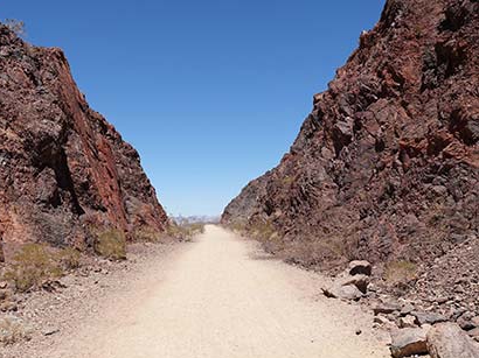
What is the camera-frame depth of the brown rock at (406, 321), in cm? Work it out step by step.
Edge pixels: (398, 320), (417, 320)
Physical size across the line of sight ≈ 32.7 cm
Apparent size = 417 − 398 = 19 px
Focal length ≈ 420 px
Depth = focal length × physical size / apparent size = 420 × 32.7 / 19 = 722.8 cm
